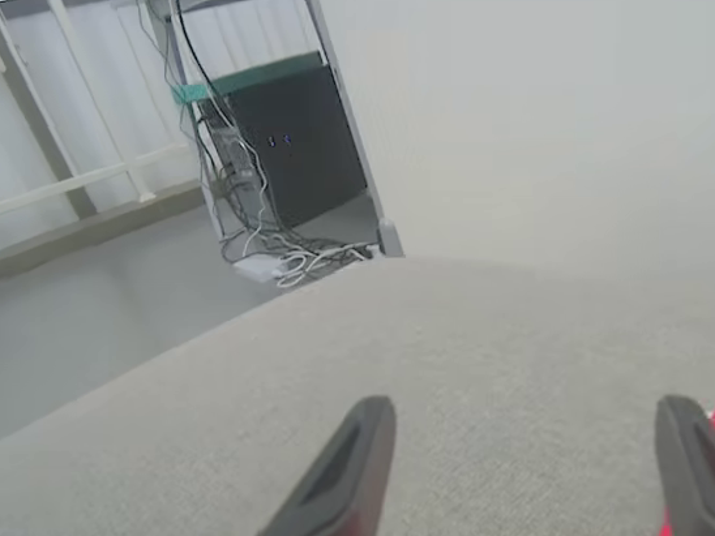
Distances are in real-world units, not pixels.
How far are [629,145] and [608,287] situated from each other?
35.9 cm

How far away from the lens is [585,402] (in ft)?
0.99

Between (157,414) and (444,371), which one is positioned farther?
(157,414)

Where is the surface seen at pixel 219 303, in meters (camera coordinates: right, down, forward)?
(-0.356, 0.101, 1.836)

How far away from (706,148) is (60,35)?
2.62 metres

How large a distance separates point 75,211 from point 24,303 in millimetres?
583

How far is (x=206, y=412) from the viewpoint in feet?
1.42

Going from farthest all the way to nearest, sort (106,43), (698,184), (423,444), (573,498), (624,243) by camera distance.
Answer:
(106,43)
(624,243)
(698,184)
(423,444)
(573,498)

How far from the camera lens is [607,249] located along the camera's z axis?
32.23 inches

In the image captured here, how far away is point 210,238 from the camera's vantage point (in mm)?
2482

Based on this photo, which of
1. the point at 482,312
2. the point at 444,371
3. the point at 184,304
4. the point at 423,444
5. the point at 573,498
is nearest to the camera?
the point at 573,498

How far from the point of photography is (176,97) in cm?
200.0

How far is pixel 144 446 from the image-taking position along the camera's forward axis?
1.378 feet

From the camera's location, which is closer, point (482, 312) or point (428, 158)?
point (482, 312)

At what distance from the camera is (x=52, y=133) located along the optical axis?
2760mm

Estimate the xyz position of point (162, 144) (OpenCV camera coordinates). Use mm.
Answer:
(-751, -476, 2886)

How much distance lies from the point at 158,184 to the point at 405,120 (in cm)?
206.2

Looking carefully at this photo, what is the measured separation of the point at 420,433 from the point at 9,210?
107.08 inches

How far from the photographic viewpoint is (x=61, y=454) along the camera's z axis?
458 mm

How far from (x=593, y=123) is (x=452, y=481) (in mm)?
601

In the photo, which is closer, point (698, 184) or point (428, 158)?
point (698, 184)

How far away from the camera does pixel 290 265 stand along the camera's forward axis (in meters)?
1.83

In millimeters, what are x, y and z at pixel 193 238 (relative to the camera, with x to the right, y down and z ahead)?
(-574, -96, 2553)
